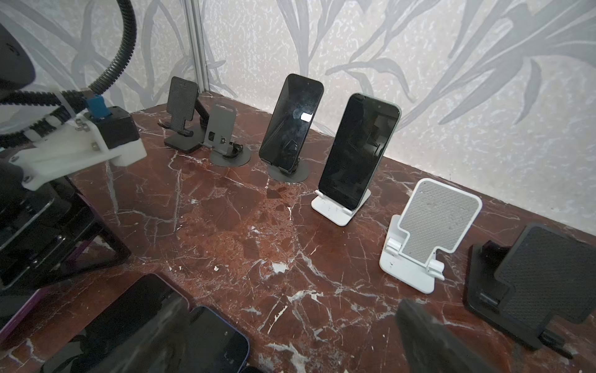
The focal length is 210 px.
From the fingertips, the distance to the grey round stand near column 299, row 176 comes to three hundred twenty-two millimetres.
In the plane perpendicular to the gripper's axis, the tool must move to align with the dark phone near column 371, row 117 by one hundred three millimetres right and forty-two millimetres up.
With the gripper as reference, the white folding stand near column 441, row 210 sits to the right.
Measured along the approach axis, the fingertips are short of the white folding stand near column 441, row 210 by one hundred forty-seven millimetres.
